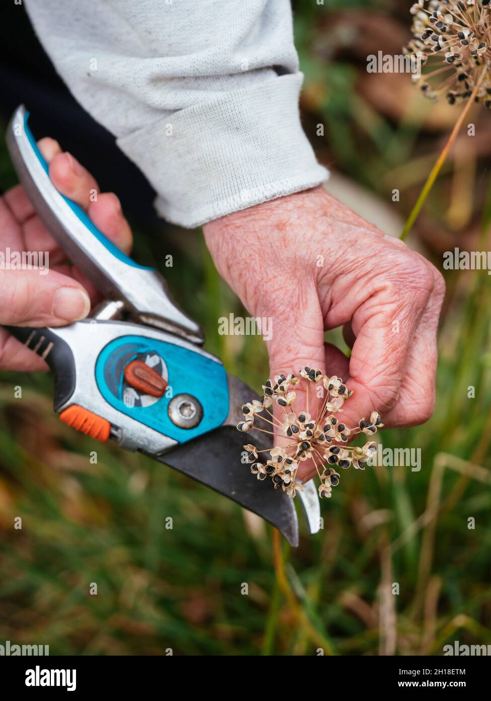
How wide does the pruning shears at x=143, y=361 measure, in centimeters? Just the number.

6.9

Hey, how wide's the orange safety latch, in centimeters? Just the number.

0.9

Size comparison between the pruning shears at x=143, y=361 and the orange lock lever, please. Which is bigger?

pruning shears

open gripper how much for the orange lock lever, in centimeters? Just the number.

1.1

What's the physical length of the orange safety latch, in centimeters? Just the number.

2.1

Give me the direct distance from the orange safety latch at x=86, y=422 to the ribbed sleeve cuff at x=227, y=153. Use centimeters. Just the number.

12.3

Depth reading at the ribbed sleeve cuff, in centimeters? Just the number.

35.6

